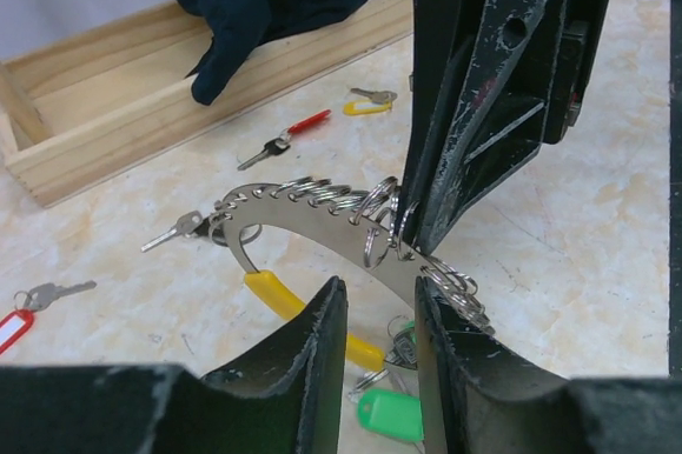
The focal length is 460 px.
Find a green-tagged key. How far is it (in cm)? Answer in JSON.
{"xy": [386, 412], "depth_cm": 24.3}
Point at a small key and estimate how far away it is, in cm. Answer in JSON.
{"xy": [190, 220], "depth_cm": 38.1}
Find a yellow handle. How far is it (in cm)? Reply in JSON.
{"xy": [263, 282], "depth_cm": 21.0}
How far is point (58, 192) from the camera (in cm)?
41.4
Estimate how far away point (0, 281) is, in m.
0.364
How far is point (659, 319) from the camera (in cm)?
27.8
